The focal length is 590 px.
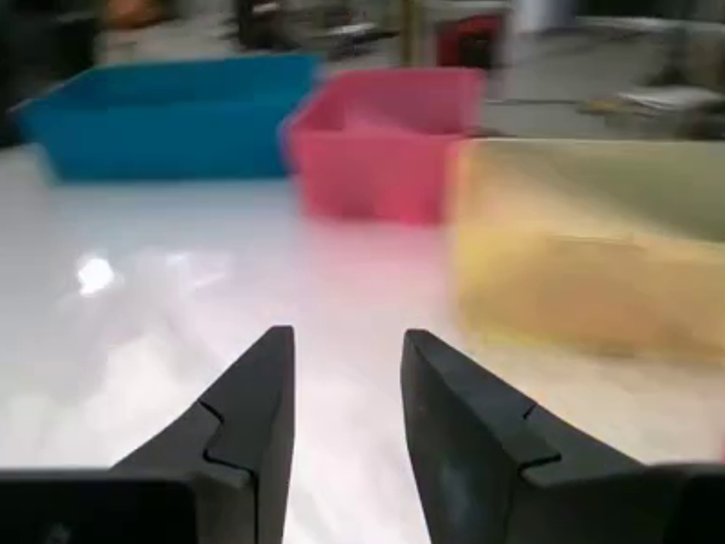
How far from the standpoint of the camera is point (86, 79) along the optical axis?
0.624 m

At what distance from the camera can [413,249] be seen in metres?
0.428

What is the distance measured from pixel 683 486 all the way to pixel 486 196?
1.198 feet

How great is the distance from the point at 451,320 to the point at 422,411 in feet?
0.879

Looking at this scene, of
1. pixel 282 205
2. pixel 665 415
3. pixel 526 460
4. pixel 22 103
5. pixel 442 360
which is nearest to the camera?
pixel 526 460

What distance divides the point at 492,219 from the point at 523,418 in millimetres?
340

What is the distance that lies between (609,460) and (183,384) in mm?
276

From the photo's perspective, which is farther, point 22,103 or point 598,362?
point 22,103

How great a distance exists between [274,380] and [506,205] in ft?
1.122

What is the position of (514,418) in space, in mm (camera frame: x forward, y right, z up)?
(74, 18, -17)

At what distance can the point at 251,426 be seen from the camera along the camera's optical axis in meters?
0.067

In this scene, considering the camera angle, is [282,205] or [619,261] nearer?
[619,261]

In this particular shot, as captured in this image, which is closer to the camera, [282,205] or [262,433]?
[262,433]

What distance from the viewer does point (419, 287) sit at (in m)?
0.387

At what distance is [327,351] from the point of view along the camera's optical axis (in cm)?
33.4

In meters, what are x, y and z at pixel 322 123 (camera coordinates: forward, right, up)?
(0.504, -0.036, 0.128)

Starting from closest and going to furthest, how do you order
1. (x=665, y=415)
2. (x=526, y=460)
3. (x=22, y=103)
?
(x=526, y=460) → (x=665, y=415) → (x=22, y=103)

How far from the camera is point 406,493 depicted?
0.254 metres

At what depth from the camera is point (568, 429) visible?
0.236 feet

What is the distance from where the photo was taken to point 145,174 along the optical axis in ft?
1.753

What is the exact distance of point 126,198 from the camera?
0.518m

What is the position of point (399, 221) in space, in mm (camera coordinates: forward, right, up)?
(454, 26, 38)

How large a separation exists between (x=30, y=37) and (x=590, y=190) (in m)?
0.576
